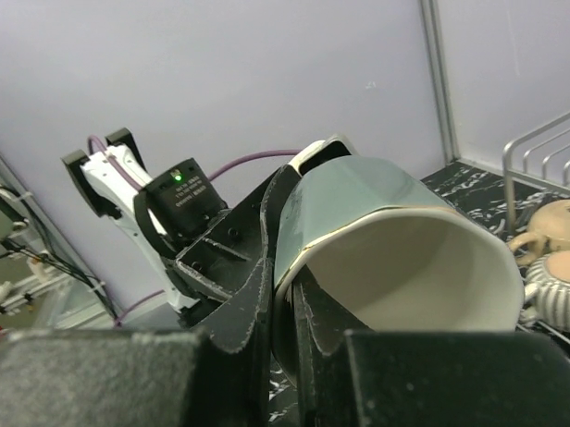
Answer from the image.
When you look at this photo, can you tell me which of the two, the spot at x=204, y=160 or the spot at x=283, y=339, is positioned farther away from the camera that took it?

The spot at x=204, y=160.

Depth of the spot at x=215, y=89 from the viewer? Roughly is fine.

~81 cm.

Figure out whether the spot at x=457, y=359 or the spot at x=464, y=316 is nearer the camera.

The spot at x=457, y=359.

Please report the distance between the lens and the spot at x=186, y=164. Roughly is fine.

~31 cm.

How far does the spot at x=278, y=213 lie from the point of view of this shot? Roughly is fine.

~22 cm.

